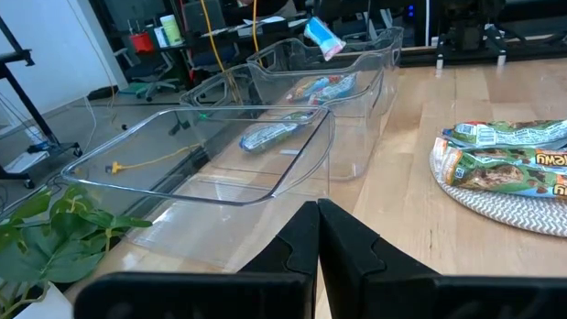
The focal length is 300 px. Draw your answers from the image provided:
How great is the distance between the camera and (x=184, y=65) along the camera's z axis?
323.2cm

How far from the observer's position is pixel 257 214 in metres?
0.338

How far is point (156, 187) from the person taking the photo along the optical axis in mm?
391

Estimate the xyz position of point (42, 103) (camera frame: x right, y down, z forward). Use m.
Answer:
(-3.206, -0.750, 3.899)

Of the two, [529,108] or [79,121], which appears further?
[79,121]

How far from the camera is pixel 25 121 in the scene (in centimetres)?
360.9

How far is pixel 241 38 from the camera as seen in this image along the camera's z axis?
212.0 cm

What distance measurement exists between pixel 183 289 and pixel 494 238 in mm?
293

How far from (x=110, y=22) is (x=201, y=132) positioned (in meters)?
5.165

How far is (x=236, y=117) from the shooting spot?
0.419m

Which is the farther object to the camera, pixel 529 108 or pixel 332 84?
pixel 332 84

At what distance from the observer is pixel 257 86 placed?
1.792 ft

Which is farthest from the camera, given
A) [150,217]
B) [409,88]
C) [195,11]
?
[195,11]

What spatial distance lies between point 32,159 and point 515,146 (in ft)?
11.898

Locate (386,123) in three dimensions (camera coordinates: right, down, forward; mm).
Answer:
(160, -57, 463)

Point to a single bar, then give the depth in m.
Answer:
(268,135), 0.461 m

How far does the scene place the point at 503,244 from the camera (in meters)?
0.244

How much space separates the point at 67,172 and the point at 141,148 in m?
0.086
